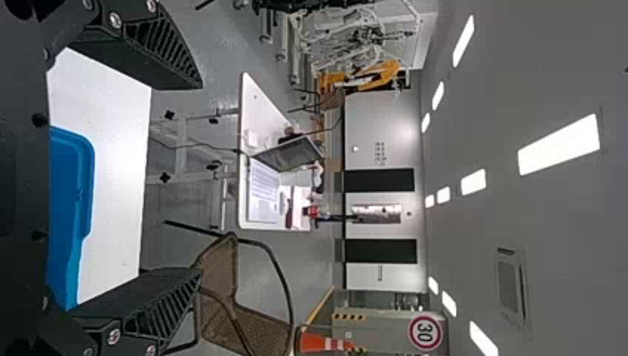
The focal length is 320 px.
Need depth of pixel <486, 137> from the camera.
Close to 4.32 m.
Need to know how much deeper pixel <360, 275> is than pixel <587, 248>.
Close to 5.89 m.
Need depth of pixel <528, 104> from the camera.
Approximately 3.22 m.
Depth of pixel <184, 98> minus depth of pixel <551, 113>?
Roughly -0.76 m.
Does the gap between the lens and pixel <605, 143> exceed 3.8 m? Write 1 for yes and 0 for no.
0
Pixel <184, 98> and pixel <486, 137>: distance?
About 3.86 m.
